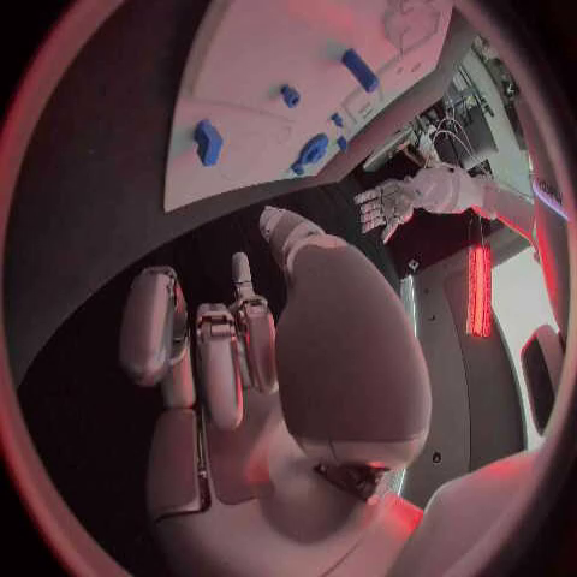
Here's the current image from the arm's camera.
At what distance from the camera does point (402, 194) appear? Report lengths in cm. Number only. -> 32.5
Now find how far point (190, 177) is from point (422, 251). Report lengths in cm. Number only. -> 317.7
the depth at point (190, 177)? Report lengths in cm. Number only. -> 14.0
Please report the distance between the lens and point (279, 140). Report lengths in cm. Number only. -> 18.5
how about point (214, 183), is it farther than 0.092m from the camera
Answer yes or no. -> Yes
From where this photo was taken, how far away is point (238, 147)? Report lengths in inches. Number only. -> 6.0
